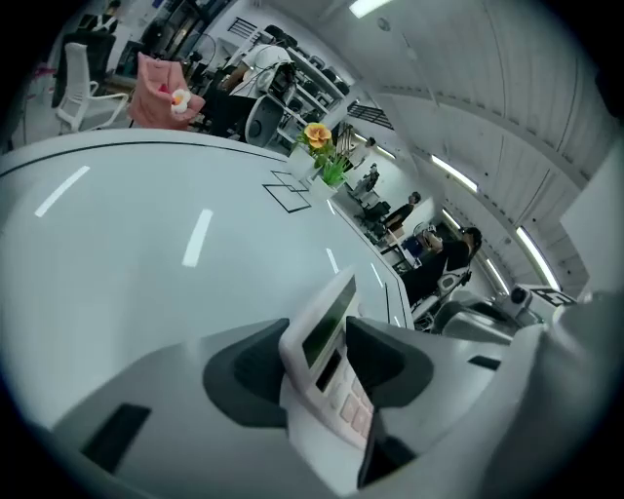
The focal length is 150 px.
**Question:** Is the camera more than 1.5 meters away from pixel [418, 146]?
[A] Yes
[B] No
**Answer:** A

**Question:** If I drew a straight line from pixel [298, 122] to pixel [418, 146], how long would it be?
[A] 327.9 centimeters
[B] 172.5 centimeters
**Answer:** A

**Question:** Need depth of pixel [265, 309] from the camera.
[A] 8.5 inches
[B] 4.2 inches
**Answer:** B

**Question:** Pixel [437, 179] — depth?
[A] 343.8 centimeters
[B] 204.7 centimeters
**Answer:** A

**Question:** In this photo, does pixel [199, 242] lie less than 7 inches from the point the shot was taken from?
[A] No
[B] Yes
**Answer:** B

